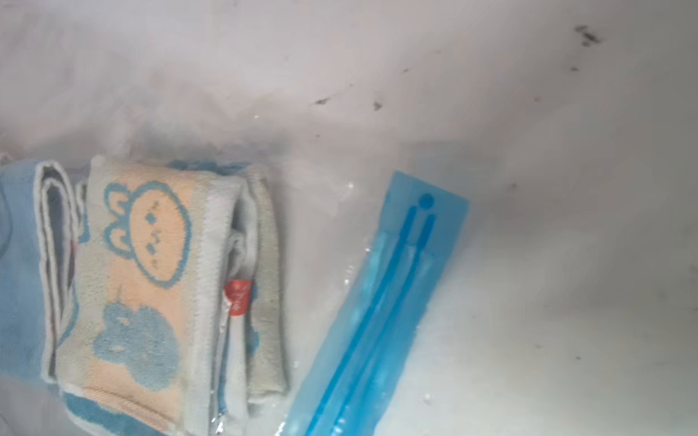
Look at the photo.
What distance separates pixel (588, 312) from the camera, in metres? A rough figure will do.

0.13

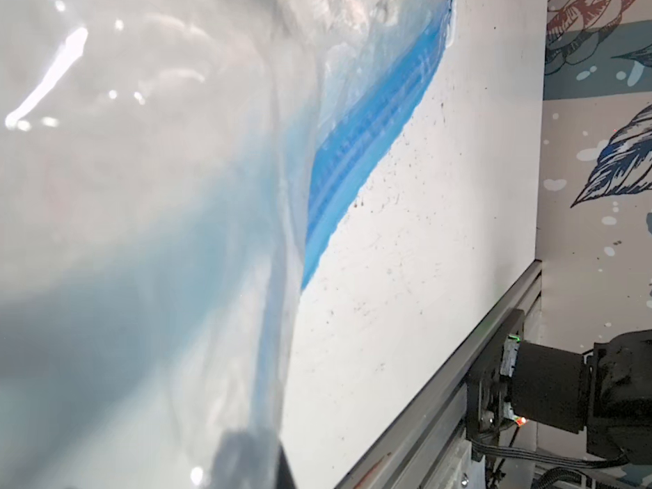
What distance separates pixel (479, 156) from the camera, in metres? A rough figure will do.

0.39

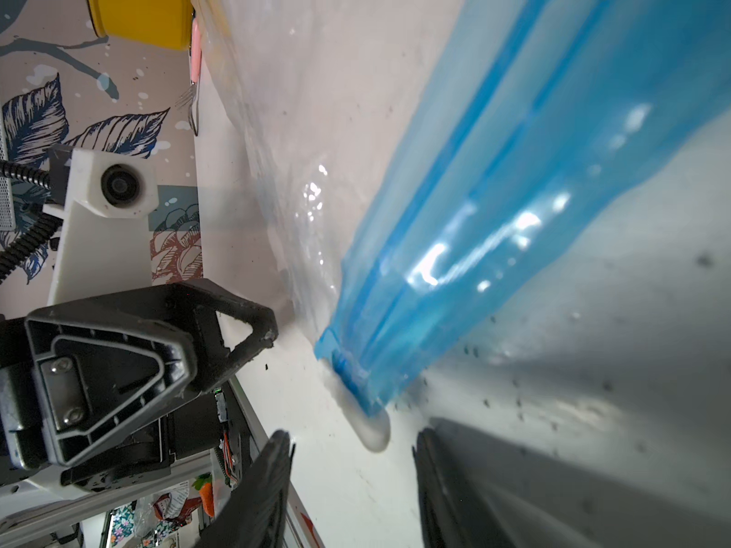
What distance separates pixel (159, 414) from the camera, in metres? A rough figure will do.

0.14

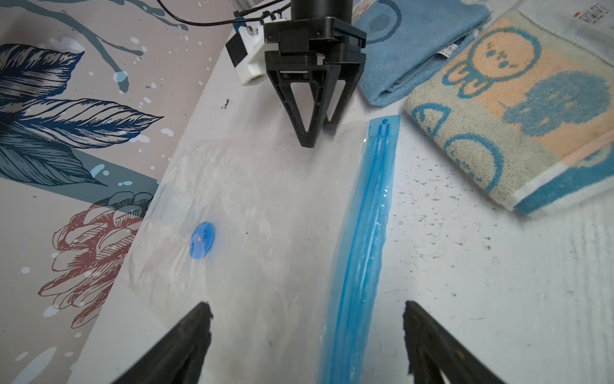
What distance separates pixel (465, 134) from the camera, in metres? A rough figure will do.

0.18

